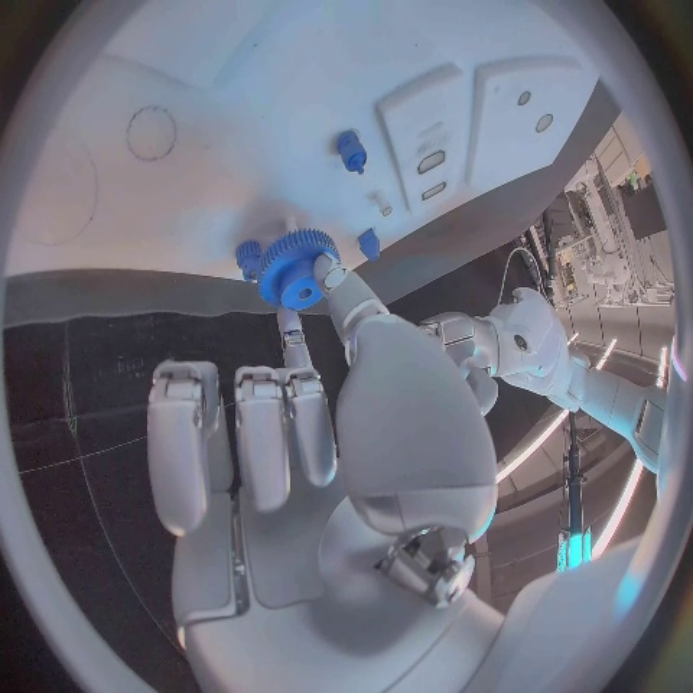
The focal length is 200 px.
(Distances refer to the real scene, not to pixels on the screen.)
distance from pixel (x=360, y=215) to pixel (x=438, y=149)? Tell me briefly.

Approximately 82 mm.

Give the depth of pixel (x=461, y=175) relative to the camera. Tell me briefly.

Roughly 132 mm from the viewpoint.

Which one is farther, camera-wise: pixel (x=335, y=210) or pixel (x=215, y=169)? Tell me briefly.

Pixel (x=335, y=210), I'd say.

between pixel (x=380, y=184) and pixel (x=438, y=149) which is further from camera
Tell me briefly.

Pixel (x=380, y=184), by depth.

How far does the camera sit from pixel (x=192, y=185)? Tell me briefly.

Approximately 71 mm.

